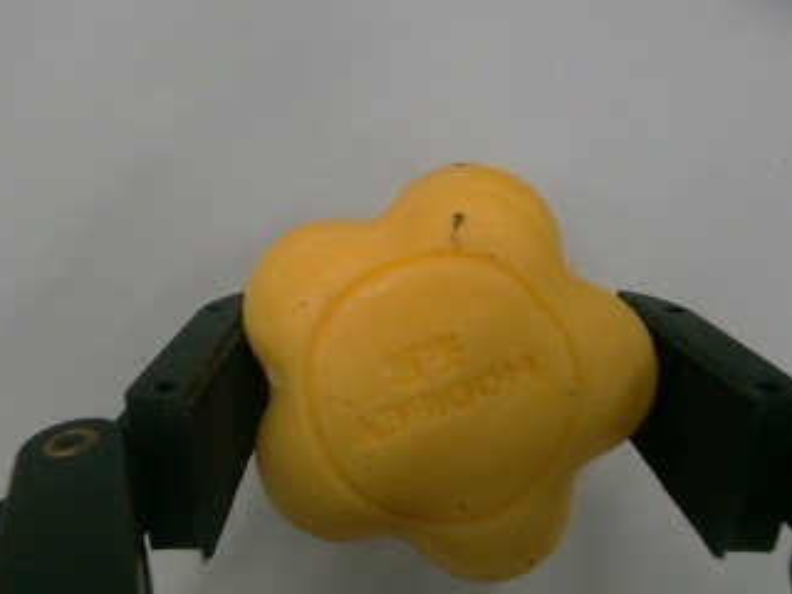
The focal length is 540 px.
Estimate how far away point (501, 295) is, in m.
0.068
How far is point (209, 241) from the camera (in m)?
0.136
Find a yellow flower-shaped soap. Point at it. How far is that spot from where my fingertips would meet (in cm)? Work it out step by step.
Where the fingertips would meet: pixel (427, 333), depth ≈ 11.4 cm
Yellow flower-shaped soap: pixel (459, 365), depth ≈ 6.9 cm
Forward = object depth - fingertip depth = 6.9 - 11.4 = -4.5 cm
Right of the fingertips ≈ 0.0 cm
Down from the fingertips ≈ 0.1 cm
Straight-line distance = √(forward² + right² + down²) = √((-4.5)² + 0.0² + 0.1²) = 4.5 cm
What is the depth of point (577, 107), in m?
0.144
